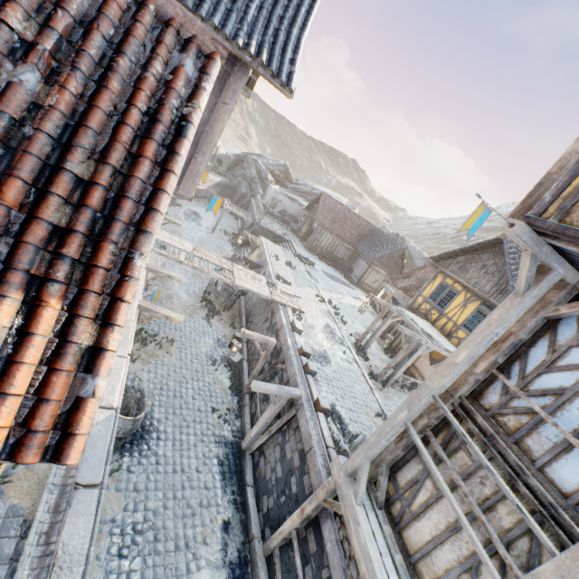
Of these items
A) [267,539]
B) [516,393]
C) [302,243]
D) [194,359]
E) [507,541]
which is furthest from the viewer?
[302,243]

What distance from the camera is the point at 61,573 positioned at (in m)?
3.70

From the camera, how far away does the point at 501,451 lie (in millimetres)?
4980

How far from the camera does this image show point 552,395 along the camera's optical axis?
15.6ft

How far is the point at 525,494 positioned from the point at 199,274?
1923 cm

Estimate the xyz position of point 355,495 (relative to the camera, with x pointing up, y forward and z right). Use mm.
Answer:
(-4299, 6047, 1389)

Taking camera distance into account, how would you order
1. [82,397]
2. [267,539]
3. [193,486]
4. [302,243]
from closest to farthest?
[82,397]
[267,539]
[193,486]
[302,243]

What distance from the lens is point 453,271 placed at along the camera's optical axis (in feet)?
55.1

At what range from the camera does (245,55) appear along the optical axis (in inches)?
214

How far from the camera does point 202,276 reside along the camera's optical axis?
20344mm

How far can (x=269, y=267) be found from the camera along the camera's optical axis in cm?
1909

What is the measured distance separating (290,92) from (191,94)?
12.8ft

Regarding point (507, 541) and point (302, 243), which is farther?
point (302, 243)

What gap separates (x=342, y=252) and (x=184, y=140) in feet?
102

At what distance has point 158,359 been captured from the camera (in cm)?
1203

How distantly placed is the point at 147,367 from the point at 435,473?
33.9ft

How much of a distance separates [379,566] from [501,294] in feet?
43.2

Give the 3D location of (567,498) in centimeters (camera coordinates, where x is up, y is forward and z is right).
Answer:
(-299, 414, 398)

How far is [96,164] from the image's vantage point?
7.48 ft

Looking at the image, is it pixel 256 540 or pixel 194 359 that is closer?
pixel 256 540

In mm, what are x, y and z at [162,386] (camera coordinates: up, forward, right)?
(-3708, 11039, -4847)

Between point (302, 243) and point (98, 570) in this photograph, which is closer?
point (98, 570)

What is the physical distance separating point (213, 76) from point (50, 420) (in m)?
3.29
